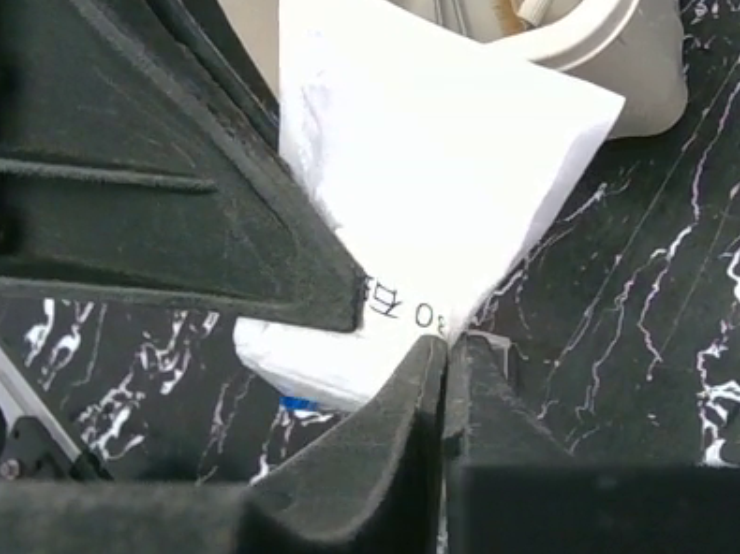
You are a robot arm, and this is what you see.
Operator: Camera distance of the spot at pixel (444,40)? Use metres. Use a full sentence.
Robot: The spot at pixel (444,40) has a depth from the camera of 0.126 m.
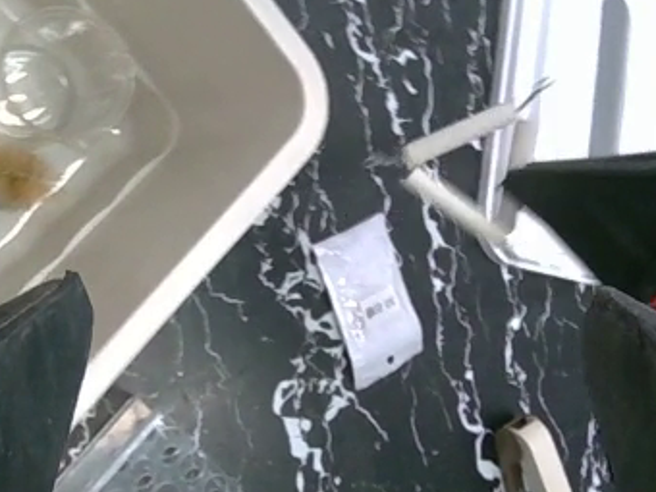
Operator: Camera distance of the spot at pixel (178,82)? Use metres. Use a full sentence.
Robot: The spot at pixel (178,82) has a depth from the camera of 0.383 m.
